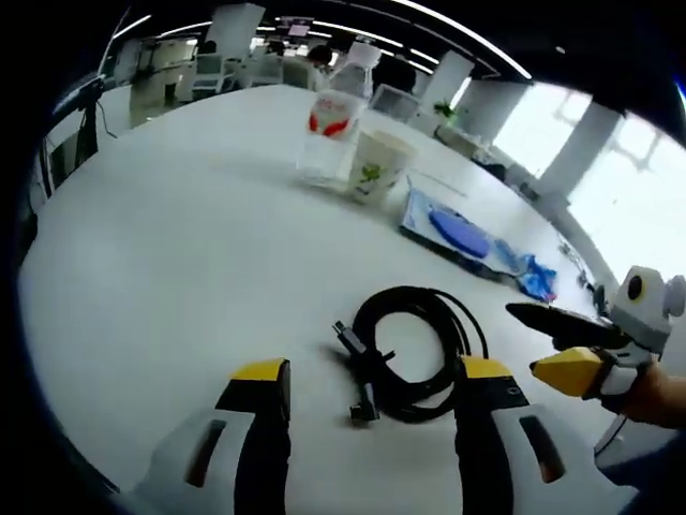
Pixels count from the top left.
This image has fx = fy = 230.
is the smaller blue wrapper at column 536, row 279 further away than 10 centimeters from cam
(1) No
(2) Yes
(2)
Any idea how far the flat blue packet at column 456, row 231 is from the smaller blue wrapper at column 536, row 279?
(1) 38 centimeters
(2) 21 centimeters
(2)
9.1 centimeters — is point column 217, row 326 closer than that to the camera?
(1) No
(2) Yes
(1)
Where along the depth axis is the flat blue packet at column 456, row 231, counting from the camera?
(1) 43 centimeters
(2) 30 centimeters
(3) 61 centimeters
(2)
